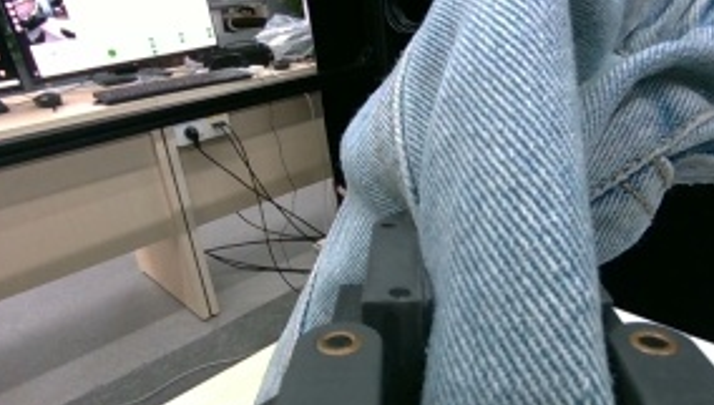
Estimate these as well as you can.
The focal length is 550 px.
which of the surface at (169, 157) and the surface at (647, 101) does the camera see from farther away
surface at (169, 157)
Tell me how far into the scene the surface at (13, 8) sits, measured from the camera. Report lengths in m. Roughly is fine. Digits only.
1.8
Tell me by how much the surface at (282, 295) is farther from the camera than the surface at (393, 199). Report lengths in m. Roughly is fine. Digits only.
1.9
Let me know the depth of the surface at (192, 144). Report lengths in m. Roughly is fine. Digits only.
1.7
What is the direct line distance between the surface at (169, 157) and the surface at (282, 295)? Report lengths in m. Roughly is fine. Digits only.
0.7
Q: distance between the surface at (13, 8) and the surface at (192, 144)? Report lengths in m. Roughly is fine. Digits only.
0.7
